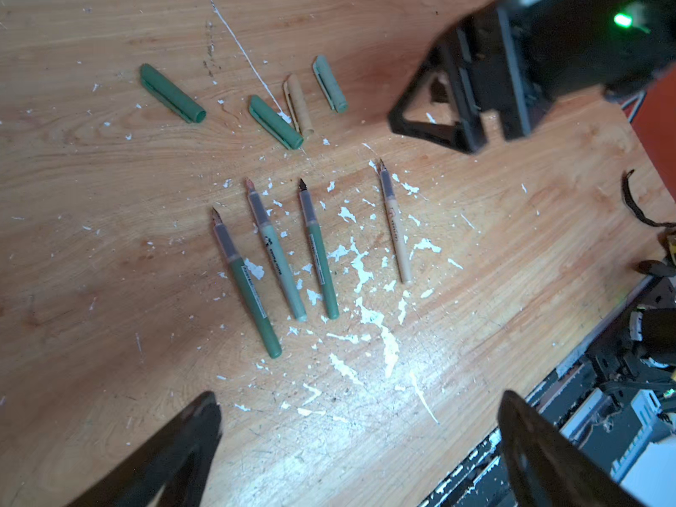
| the pale green pen at x=263, y=222 horizontal side vs hand | left |
| the tan pen at x=393, y=210 horizontal side vs hand | right |
| the tan pen at x=393, y=210 depth along approach from the jaw tips | 8 inches |
| remaining stroke from the fingertips to the pale green pen at x=263, y=222 | 6 inches |
